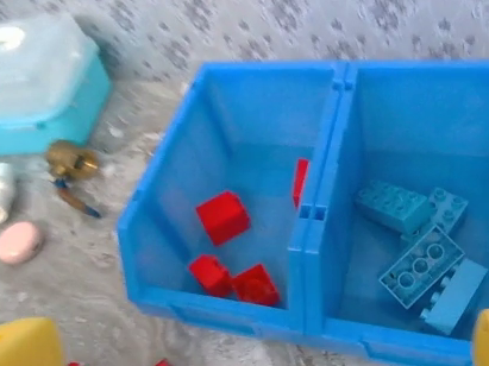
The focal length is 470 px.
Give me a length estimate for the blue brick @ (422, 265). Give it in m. ~0.064 metres
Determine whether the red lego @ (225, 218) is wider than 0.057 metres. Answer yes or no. No
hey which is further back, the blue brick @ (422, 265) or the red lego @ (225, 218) The red lego
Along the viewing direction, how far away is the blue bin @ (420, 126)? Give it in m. ~0.452 metres
